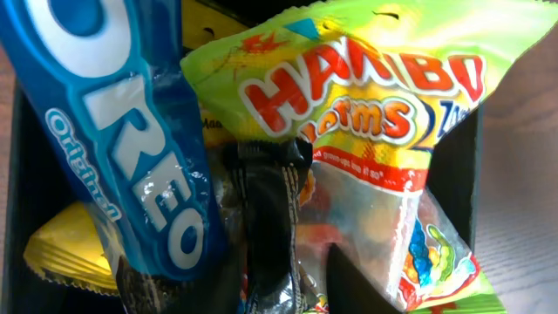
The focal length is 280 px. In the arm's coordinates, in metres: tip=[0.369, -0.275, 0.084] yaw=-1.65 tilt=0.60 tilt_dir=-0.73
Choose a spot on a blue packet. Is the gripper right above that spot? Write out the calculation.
Blue packet: pixel (93, 49)
Where the gripper would land: (278, 257)
Offset right in the image ≈ -0.052 m
Offset up in the image ≈ 0.057 m
Image right, in the arm's axes = (cos(yaw), sin(yaw)) = (cos(-1.65), sin(-1.65)) = (-0.079, -0.997)
Image up, in the arm's axes = (-sin(yaw), cos(yaw)) = (0.997, -0.079)
Move = offset right × image right + offset up × image up = -0.052 × (-0.079, -0.997) + 0.057 × (0.997, -0.079) = (0.061, 0.047) m
Goal = tip + move = (0.369, -0.275) + (0.061, 0.047) = (0.430, -0.228) m
Distance to move = √(0.061² + 0.047²) = 0.077 m
Lined up (within 0.02 m)? 0.077 ≥ 0.02, so no
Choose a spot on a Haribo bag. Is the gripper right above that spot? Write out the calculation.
Haribo bag: pixel (357, 75)
Where the gripper would land: (278, 257)
Offset right in the image ≈ 0.026 m
Offset up in the image ≈ 0.063 m
Image right, in the arm's axes = (cos(yaw), sin(yaw)) = (cos(-1.65), sin(-1.65)) = (-0.079, -0.997)
Image up, in the arm's axes = (-sin(yaw), cos(yaw)) = (0.997, -0.079)
Move = offset right × image right + offset up × image up = 0.026 × (-0.079, -0.997) + 0.063 × (0.997, -0.079) = (0.061, -0.031) m
Goal = tip + move = (0.369, -0.275) + (0.061, -0.031) = (0.430, -0.306) m
Distance to move = √(0.061² + (-0.031)²) = 0.068 m
Lined up (within 0.02 m)? 0.068 ≥ 0.02, so no
